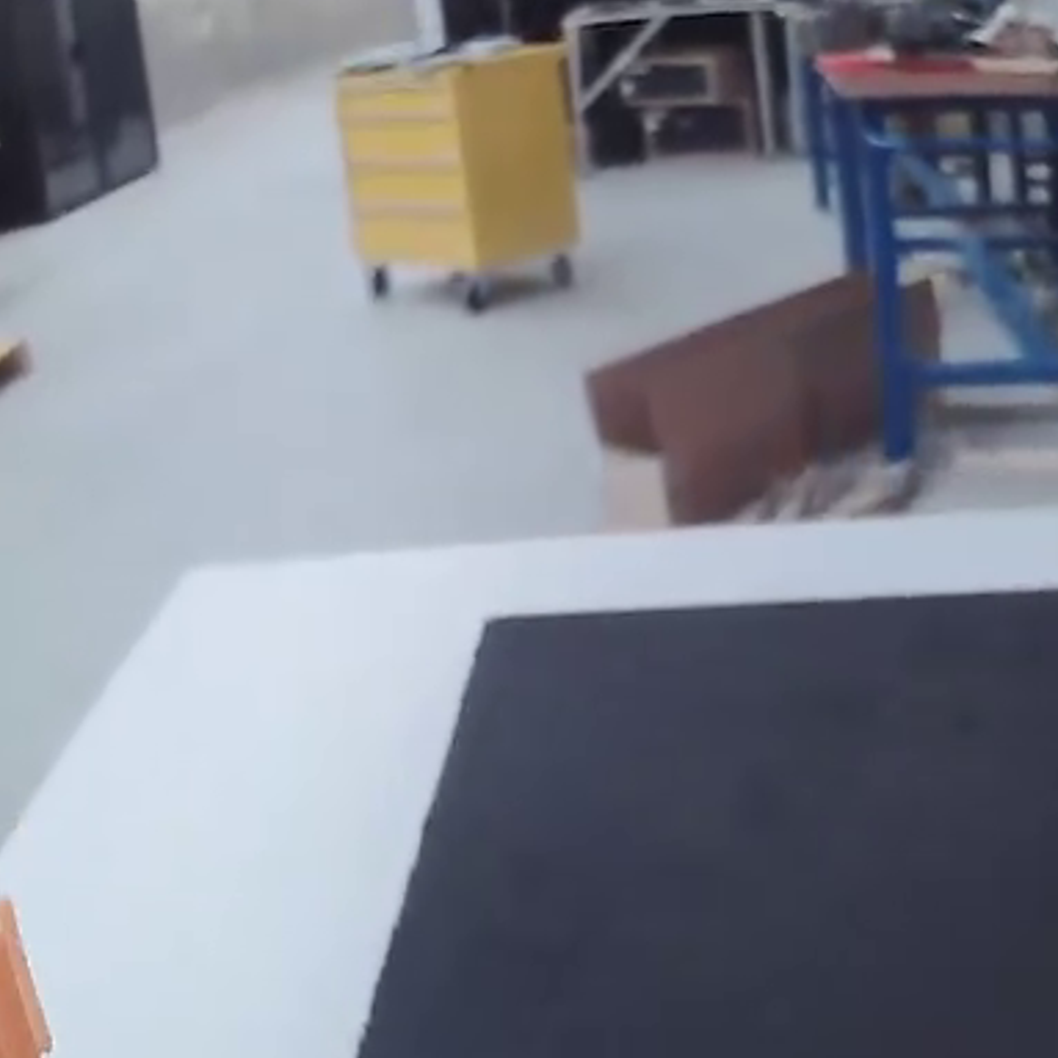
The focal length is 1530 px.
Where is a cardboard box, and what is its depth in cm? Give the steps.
Location: (769, 393)
Endpoints: (713, 323), (773, 486)
Apparent size = √((773 - 713)² + (486 - 323)²) = 174 px
Real size ≈ 37.5 cm
Depth = focal length · real size / apparent size = 1530 · 37.5 / 174 = 329.7 cm
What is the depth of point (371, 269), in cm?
566.3
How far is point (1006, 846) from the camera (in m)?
0.723
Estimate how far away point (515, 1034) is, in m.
0.638
